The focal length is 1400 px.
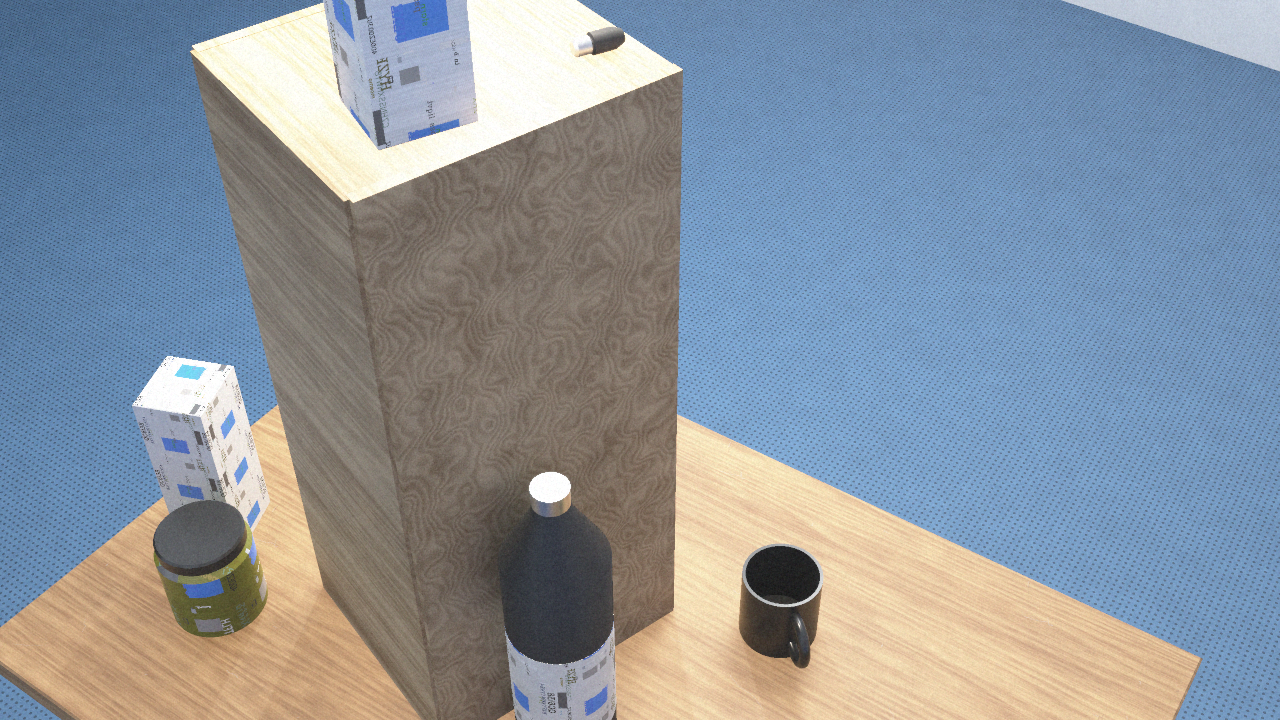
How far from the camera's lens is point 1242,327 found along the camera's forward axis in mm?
2576

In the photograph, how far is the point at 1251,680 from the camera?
6.581 ft

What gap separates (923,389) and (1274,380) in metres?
0.622

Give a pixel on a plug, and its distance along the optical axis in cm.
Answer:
[597,41], 94.0 cm

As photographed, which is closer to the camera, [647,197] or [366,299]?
[366,299]

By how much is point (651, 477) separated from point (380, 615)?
262mm

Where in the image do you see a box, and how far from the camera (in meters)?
(201, 437), 1.274 meters

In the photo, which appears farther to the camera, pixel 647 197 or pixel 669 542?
pixel 669 542

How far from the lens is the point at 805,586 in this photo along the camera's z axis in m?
1.306

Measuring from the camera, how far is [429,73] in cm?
85.1

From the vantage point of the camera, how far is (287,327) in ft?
3.455

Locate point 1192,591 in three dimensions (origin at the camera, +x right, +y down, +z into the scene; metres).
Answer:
(0.838, 0.351, 2.125)

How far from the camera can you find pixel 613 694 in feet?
3.861

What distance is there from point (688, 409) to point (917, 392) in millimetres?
404

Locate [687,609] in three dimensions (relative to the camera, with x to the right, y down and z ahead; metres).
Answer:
(0.045, 0.236, 1.327)

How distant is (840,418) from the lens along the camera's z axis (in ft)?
7.892

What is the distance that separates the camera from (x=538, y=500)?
1.013 meters

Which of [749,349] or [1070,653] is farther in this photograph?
[749,349]

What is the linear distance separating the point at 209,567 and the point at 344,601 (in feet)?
0.418
